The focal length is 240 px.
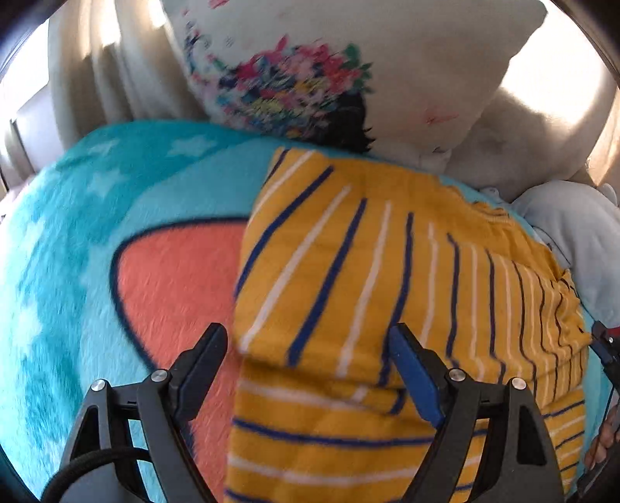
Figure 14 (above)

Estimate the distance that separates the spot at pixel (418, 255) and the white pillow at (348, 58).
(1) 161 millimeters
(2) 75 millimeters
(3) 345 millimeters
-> 1
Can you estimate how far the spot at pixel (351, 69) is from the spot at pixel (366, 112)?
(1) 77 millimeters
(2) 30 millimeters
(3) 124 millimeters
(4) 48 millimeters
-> 4
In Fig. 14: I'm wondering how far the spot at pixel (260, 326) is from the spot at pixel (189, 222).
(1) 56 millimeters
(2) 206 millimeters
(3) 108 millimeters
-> 3
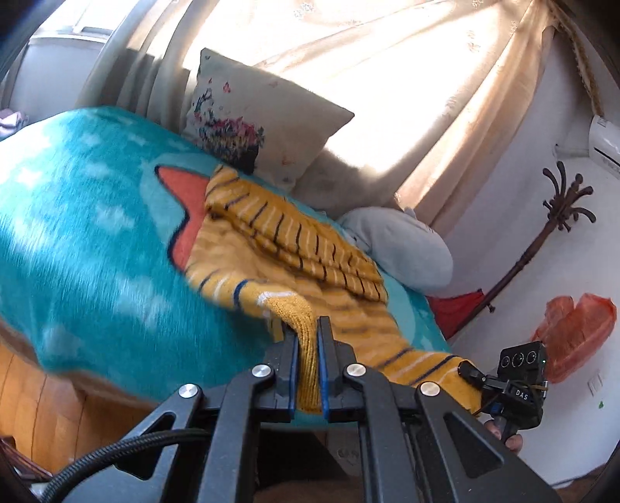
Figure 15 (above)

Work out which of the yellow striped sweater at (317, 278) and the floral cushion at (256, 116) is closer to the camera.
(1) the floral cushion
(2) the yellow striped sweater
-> 2
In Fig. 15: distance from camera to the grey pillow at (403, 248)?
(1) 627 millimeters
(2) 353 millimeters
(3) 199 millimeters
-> 1
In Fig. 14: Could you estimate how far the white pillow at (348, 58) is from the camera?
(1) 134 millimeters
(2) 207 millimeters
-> 1
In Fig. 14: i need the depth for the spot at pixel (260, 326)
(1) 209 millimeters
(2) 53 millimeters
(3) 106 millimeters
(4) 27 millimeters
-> 3
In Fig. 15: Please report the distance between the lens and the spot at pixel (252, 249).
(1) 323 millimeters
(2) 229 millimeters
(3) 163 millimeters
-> 1
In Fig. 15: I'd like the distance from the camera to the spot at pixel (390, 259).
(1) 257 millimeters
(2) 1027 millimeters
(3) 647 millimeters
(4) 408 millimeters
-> 3
